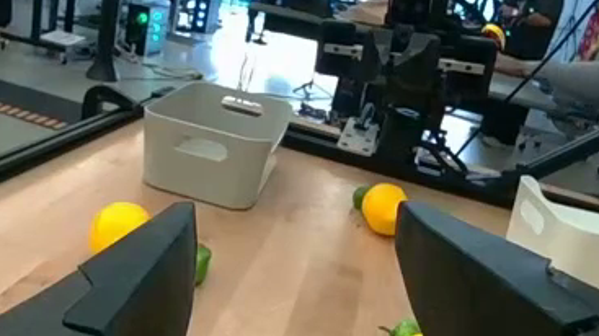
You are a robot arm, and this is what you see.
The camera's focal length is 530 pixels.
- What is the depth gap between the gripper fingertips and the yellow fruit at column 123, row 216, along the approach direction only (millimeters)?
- 260 millimetres
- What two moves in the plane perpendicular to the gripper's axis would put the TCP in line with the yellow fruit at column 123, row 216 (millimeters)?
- 106 millimetres to the left, 133 millimetres down
